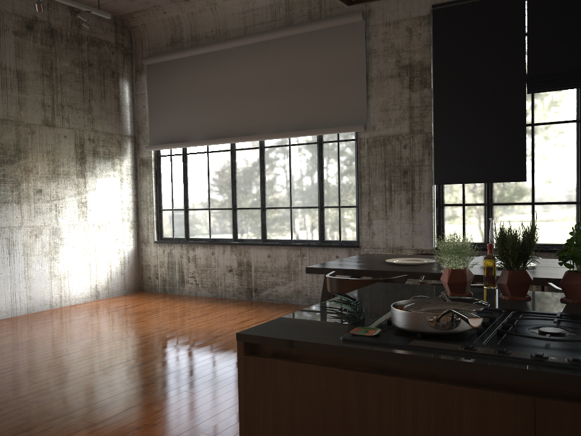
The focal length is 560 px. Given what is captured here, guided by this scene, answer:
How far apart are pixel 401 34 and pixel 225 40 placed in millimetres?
3087

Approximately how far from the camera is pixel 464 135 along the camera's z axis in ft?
25.6

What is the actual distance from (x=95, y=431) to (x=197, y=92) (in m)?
7.08

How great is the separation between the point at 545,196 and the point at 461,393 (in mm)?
6656

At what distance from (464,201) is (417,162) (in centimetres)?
87

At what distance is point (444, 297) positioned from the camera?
1776 millimetres

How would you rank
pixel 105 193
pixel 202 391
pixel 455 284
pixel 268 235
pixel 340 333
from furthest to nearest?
pixel 105 193
pixel 268 235
pixel 202 391
pixel 455 284
pixel 340 333

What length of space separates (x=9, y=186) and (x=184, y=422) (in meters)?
5.95

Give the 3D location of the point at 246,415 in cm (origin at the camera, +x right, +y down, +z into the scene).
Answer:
(-14, 64, 180)

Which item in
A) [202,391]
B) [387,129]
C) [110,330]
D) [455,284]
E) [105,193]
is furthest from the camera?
[105,193]

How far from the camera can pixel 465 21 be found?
25.5ft

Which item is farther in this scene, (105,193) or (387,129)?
(105,193)

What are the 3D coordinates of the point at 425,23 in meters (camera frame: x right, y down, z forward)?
(1.91, -2.76, 8.01)

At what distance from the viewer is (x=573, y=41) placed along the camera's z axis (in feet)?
23.3

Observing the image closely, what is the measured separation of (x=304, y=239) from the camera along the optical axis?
30.3ft

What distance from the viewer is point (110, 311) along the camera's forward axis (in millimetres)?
8899

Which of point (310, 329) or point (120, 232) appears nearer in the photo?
point (310, 329)

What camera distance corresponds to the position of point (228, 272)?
9909mm

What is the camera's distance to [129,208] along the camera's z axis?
10745 mm

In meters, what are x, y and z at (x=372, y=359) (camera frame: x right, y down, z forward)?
(0.24, 0.41, 1.63)

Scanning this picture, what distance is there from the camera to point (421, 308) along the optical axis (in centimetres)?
171

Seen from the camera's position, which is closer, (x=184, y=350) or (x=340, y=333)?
(x=340, y=333)

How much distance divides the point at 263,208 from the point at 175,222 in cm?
203
